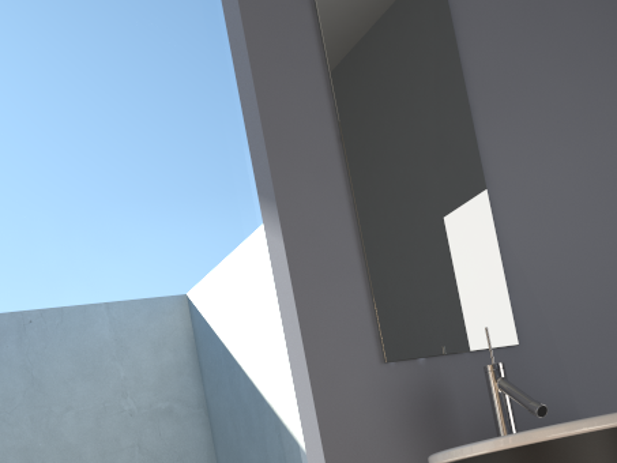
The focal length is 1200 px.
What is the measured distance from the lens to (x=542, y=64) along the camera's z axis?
312 centimetres

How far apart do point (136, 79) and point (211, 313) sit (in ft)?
1.84

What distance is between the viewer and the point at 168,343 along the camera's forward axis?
267 cm

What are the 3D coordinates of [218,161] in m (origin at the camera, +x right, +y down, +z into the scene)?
(-0.21, -0.16, 2.84)

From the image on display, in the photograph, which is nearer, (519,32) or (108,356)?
(108,356)

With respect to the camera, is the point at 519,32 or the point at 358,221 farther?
the point at 519,32

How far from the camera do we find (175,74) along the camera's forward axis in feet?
9.41

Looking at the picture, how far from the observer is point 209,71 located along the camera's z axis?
2.90m

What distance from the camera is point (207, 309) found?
2.72 metres

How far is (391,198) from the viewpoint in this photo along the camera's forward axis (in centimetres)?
283

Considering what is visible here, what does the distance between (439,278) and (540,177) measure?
41 centimetres

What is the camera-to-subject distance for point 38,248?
263cm

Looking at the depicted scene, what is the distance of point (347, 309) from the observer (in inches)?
107

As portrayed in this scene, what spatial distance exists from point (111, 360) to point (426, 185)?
849 millimetres

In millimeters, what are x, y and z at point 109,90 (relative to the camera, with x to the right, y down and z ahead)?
(-447, -312, 2795)

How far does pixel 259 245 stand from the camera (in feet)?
9.24

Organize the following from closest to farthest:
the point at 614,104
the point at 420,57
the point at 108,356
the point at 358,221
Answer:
1. the point at 108,356
2. the point at 358,221
3. the point at 420,57
4. the point at 614,104

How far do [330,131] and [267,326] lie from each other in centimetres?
47

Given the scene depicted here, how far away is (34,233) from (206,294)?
40 cm

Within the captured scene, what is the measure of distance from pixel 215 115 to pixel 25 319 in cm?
67

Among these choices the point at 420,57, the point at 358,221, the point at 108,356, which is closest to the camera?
the point at 108,356

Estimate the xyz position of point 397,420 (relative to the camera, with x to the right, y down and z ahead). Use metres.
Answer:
(0.20, 0.42, 2.69)
